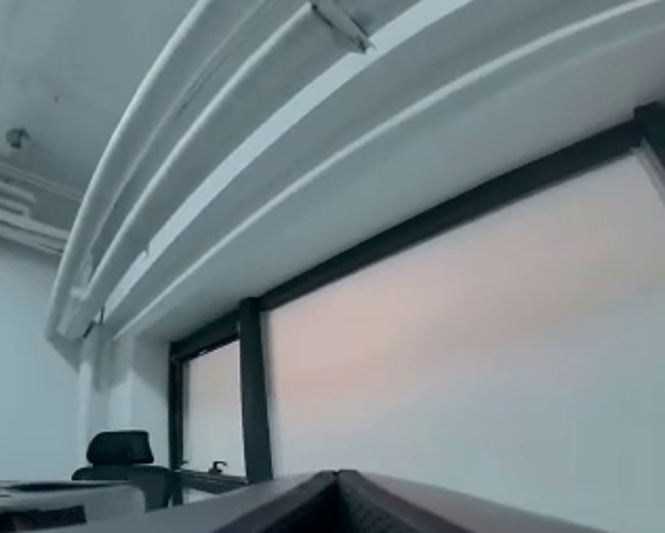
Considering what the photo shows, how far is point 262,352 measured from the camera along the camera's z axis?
1388 mm

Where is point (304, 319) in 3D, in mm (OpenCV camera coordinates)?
(-117, 215, 1298)

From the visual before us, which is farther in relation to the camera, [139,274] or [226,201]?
[139,274]

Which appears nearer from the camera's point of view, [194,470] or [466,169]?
[466,169]

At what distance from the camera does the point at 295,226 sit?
1.05 metres

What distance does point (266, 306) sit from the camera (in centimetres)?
146.2

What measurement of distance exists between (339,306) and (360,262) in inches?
7.28

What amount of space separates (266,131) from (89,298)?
1486mm

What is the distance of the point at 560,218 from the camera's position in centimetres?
78.7

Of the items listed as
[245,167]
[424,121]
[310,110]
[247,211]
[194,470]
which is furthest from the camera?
[194,470]

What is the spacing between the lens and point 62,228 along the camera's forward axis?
7.204ft

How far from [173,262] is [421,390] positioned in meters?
1.27

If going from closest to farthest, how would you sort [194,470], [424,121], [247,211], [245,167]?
[424,121] → [245,167] → [247,211] → [194,470]

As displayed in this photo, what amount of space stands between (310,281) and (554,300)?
877 mm

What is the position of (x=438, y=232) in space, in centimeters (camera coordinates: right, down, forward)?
(34.6, -11.5, 102.5)

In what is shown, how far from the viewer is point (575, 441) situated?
1.928 ft

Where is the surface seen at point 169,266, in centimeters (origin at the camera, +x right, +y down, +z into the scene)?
(-81.9, -1.7, 152.3)

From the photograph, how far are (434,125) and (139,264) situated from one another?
5.201 ft

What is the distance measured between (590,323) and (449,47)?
78.2 centimetres

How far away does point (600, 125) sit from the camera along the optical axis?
698 mm

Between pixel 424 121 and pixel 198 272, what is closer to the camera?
pixel 424 121

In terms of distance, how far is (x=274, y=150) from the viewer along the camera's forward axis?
1.03m

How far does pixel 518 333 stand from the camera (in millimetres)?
770
